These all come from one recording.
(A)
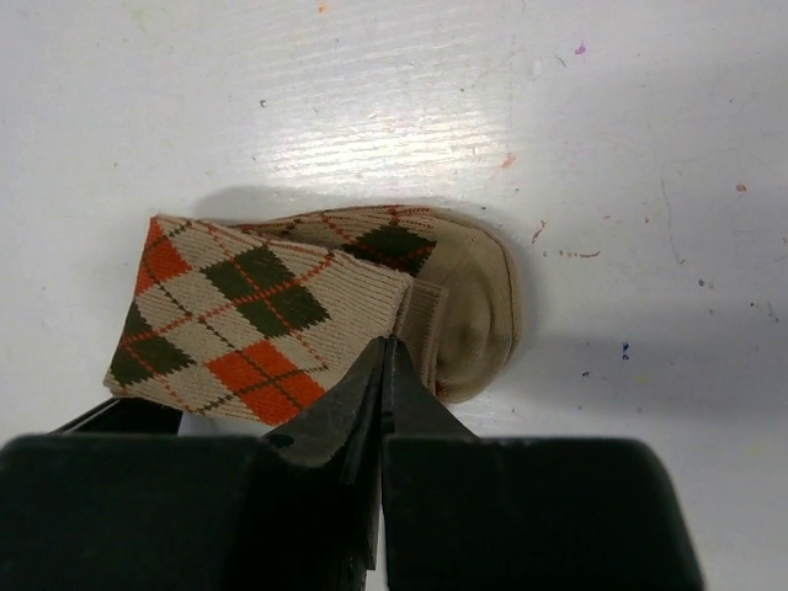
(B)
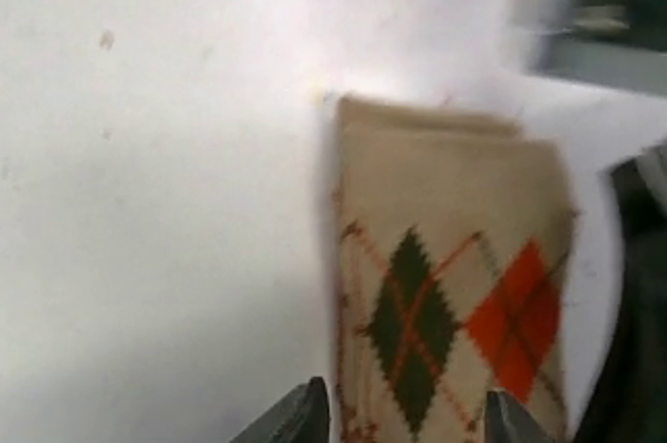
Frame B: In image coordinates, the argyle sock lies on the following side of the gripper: right.
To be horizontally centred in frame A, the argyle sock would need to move right.
